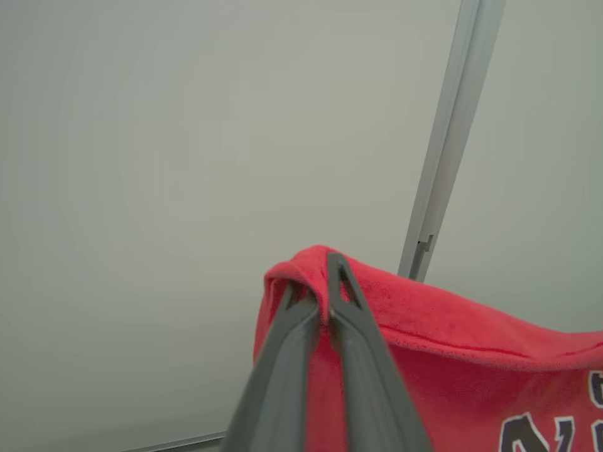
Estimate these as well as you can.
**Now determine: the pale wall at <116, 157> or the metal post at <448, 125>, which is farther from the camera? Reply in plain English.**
Between the metal post at <448, 125> and the pale wall at <116, 157>, the one that lies farther from the camera is the metal post.

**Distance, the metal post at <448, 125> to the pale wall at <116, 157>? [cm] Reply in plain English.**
Taking depth into account, the metal post at <448, 125> and the pale wall at <116, 157> are 42.6 cm apart.

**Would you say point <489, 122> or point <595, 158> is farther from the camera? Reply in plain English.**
Of point <489, 122> and point <595, 158>, the one sitting further away is point <595, 158>.

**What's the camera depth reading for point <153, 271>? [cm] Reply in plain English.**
Along the camera's viewing axis, point <153, 271> is 42.5 cm out.

